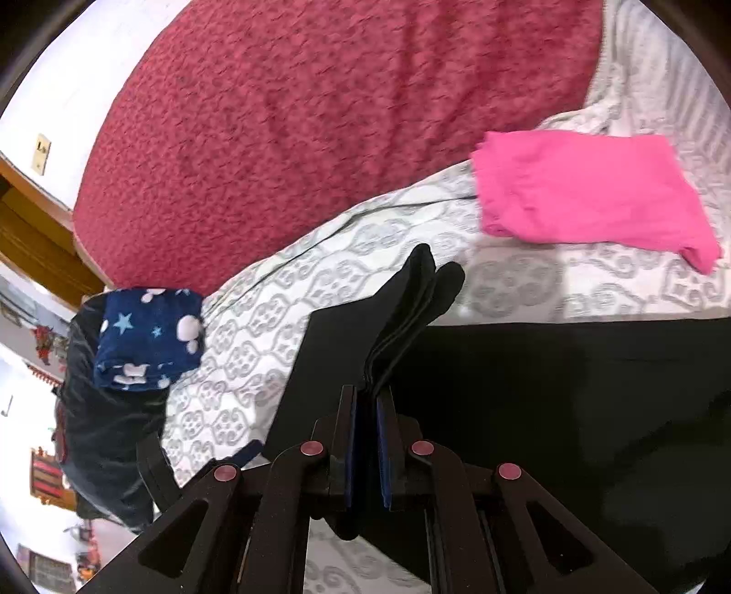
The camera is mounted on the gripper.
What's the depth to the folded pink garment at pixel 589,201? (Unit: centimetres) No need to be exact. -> 19 cm.
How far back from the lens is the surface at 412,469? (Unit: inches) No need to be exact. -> It's about 3 in away.
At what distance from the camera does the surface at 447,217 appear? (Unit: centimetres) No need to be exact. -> 31 cm, roughly.
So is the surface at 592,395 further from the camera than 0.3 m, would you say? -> no
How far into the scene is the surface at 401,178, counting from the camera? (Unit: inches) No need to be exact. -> It's 14 in away.
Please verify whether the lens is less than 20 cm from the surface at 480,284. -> no
